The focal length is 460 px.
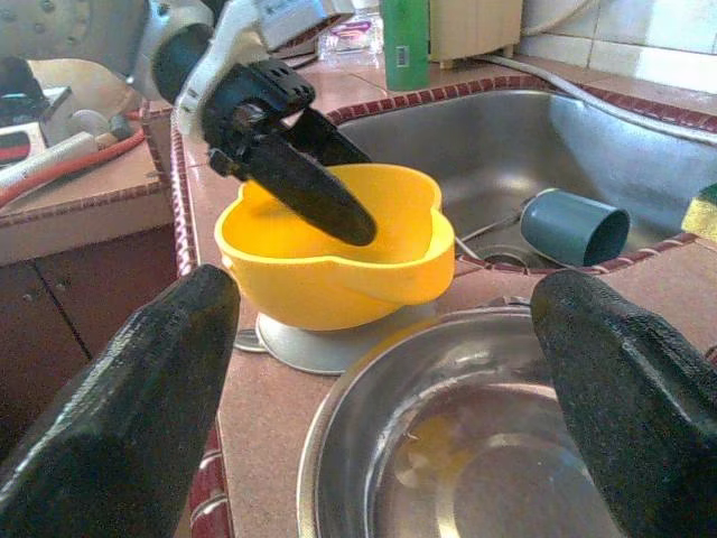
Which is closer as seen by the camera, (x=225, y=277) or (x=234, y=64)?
(x=225, y=277)

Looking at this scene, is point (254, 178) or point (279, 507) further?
point (254, 178)

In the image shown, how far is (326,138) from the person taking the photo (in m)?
0.262

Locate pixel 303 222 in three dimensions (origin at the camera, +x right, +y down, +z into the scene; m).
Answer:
(-0.032, -0.023, 0.257)

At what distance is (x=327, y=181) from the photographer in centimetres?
22.1

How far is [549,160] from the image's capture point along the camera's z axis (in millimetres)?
623

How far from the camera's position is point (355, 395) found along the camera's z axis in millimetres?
180

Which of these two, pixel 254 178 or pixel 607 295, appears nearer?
pixel 607 295

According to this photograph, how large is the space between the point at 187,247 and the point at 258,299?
0.167m

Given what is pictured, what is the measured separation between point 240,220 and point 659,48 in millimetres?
562

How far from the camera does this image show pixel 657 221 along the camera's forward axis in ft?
1.636

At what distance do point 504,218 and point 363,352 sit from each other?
18.31 inches

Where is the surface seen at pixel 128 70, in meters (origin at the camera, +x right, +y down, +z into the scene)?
(-0.124, -0.104, 0.242)

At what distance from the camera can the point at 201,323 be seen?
79 mm

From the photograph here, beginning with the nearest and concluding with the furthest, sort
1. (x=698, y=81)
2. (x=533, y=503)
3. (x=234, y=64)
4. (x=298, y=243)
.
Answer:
(x=533, y=503), (x=234, y=64), (x=298, y=243), (x=698, y=81)

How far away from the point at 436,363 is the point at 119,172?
0.779m

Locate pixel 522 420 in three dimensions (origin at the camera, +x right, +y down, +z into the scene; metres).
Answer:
(0.065, 0.063, 0.181)

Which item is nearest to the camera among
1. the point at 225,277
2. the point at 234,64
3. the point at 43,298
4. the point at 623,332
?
the point at 623,332

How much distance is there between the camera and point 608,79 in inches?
22.37

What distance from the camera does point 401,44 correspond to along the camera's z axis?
598 millimetres

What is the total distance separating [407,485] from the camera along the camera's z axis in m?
0.167

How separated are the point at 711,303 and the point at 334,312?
18.8 centimetres

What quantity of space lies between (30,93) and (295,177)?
2.908 ft
